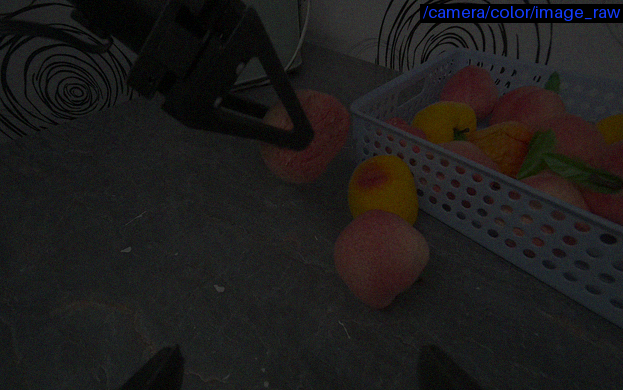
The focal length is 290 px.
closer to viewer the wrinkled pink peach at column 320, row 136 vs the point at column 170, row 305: the wrinkled pink peach at column 320, row 136
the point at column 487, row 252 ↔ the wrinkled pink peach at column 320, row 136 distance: 20.4 cm
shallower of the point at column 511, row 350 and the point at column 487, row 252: the point at column 511, row 350
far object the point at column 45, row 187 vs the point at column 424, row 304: the point at column 45, row 187
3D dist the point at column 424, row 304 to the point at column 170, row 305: 22.1 cm
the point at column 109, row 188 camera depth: 36.5 cm
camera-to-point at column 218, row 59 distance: 14.3 cm
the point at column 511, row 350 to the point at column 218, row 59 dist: 27.2 cm
